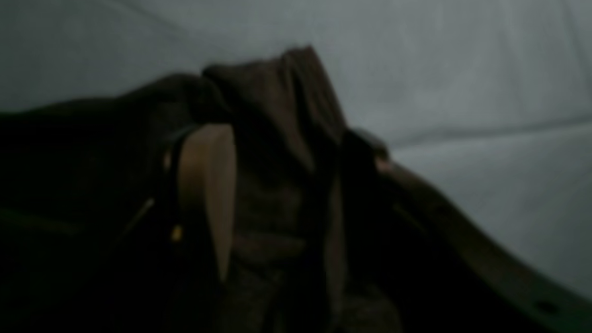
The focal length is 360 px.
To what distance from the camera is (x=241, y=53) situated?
0.694ft

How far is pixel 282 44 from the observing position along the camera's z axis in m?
0.220

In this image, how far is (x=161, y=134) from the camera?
0.175m

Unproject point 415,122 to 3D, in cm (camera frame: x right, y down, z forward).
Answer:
(7.6, -2.8, 23.4)

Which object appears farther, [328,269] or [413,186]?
[328,269]

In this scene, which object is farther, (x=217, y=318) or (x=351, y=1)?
(x=351, y=1)

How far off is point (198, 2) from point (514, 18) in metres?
0.236

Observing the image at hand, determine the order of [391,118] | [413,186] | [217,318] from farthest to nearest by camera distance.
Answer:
1. [391,118]
2. [217,318]
3. [413,186]

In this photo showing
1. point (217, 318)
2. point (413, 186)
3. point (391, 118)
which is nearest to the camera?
point (413, 186)

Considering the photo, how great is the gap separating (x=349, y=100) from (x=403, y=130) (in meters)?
0.040

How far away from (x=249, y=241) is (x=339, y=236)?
0.041 meters

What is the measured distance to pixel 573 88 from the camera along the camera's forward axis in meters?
0.285

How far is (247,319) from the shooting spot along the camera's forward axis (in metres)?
0.156

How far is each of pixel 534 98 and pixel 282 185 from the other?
21.3 cm

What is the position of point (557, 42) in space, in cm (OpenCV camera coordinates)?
(20.5, -9.7, 29.0)

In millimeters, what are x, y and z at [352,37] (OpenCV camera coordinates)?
(36, -83, 236)

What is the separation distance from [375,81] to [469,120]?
71 mm

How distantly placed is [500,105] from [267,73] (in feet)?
0.577

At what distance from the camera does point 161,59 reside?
0.198 m

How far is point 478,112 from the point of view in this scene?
0.251 m

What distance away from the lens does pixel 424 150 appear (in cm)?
23.1

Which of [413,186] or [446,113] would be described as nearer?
[413,186]

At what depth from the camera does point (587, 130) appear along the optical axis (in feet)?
0.915
